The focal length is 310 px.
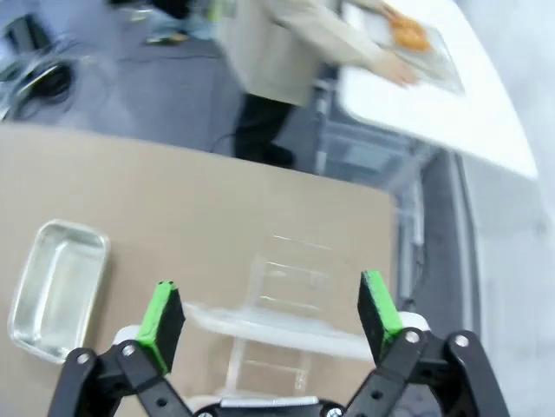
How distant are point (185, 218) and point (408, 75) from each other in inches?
25.65

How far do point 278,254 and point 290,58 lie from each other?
557 millimetres

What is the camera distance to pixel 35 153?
0.48 meters

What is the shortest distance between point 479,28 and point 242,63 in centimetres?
169.1

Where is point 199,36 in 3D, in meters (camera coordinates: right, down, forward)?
(-0.637, -1.386, 2.151)

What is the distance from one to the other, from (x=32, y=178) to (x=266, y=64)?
0.65m

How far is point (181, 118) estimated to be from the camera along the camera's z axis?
1697 mm

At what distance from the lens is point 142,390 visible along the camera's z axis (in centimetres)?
7.2

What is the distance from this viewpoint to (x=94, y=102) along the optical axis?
168.9 cm

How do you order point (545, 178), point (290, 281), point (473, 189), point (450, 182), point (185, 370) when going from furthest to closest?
1. point (450, 182)
2. point (473, 189)
3. point (545, 178)
4. point (290, 281)
5. point (185, 370)

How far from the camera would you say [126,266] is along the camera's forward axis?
1.374ft

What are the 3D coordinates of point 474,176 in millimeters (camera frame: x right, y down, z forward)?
(1220, -234, 1720)

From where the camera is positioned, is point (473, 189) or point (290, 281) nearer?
point (290, 281)

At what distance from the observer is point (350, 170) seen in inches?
66.68

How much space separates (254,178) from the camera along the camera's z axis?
52.7 cm

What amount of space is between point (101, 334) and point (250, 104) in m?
0.89

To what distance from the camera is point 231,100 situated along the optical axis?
1829mm

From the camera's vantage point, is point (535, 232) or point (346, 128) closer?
point (535, 232)

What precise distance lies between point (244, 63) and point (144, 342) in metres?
0.89

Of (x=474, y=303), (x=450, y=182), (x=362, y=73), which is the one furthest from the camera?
(x=450, y=182)

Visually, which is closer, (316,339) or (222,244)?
(316,339)

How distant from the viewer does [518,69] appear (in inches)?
47.90

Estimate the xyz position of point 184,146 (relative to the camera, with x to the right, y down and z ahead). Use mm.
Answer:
(-516, -360, 1603)
